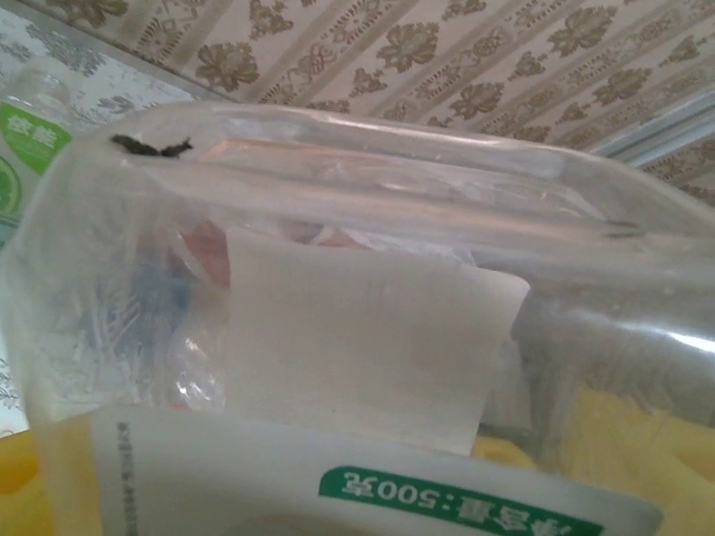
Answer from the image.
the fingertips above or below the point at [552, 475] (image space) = above
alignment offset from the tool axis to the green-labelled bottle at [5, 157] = 19.7 centimeters to the left, 0.6 centimeters up
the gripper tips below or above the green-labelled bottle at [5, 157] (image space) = below
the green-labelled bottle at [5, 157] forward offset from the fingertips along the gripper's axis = 19.2 centimeters
